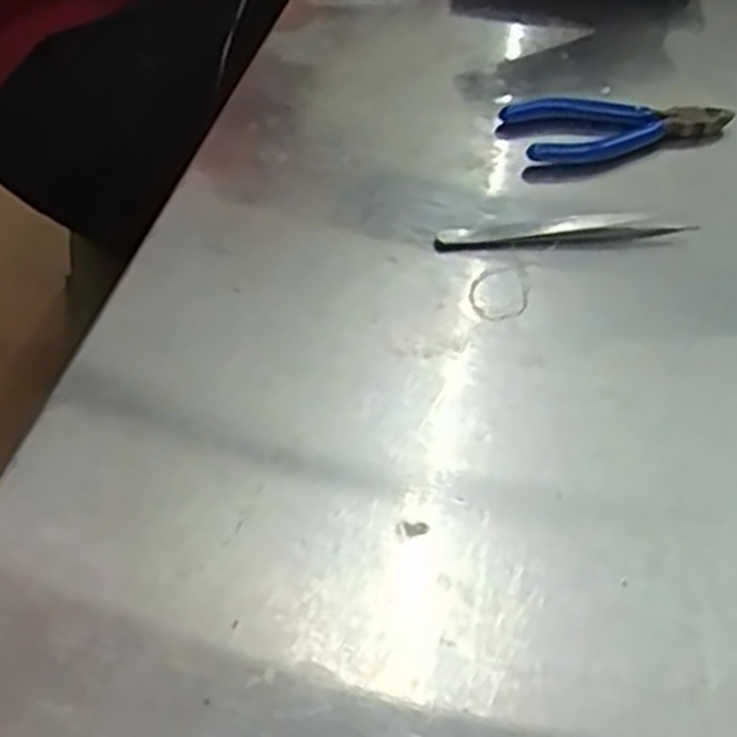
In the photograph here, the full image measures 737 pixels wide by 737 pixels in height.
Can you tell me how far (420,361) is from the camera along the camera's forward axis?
0.394 m

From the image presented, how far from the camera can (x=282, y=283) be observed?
42.1 cm

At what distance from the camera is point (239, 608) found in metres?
0.312

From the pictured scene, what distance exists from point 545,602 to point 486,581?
0.79 inches

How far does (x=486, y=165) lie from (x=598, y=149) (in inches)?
2.55

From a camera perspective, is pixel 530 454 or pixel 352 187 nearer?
pixel 530 454

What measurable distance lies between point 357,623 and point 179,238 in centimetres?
19.8

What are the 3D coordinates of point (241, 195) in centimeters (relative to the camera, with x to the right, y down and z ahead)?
(-6.0, -8.2, 45.5)

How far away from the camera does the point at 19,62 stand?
0.735 m

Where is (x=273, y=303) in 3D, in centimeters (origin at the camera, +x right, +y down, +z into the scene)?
(-4.1, -2.8, 41.4)

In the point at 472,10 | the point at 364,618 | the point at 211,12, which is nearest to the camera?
the point at 364,618

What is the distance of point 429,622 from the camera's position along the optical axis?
1.032ft

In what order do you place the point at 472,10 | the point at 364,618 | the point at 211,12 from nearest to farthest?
the point at 364,618 < the point at 472,10 < the point at 211,12

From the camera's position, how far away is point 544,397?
15.39 inches

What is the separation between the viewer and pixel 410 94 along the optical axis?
0.535 meters

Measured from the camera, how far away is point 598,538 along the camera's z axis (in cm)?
34.1

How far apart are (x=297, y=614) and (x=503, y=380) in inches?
5.32

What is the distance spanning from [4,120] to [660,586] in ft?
2.191

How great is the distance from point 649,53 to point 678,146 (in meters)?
0.108

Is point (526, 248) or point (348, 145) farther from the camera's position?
point (348, 145)

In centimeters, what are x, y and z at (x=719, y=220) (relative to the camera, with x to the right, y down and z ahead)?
(17.0, -7.2, 47.0)

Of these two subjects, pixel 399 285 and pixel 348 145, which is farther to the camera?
pixel 348 145

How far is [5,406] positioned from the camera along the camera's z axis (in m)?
1.309
